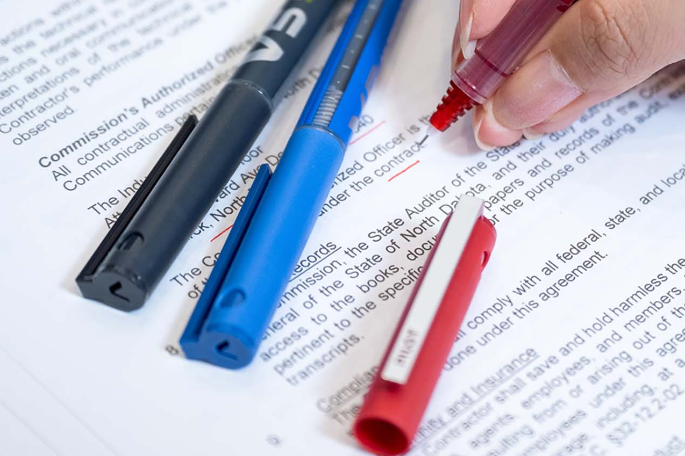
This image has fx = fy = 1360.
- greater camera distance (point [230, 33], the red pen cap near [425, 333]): point [230, 33]
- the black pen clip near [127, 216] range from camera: 29.9 cm
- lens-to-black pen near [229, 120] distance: 31.0 cm
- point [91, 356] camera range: 28.5 cm
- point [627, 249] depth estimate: 30.8 cm
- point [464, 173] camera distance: 32.2 cm
